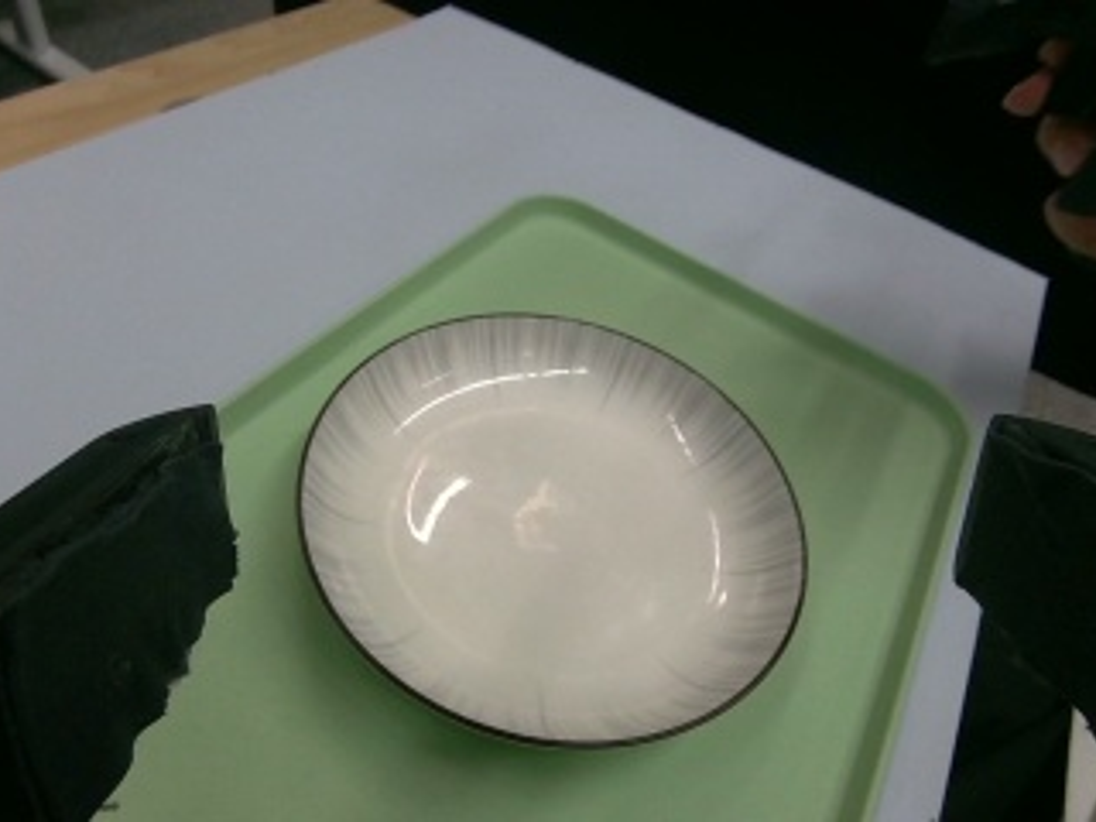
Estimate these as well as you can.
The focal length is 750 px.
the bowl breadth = 179 millimetres
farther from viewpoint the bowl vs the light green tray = the bowl
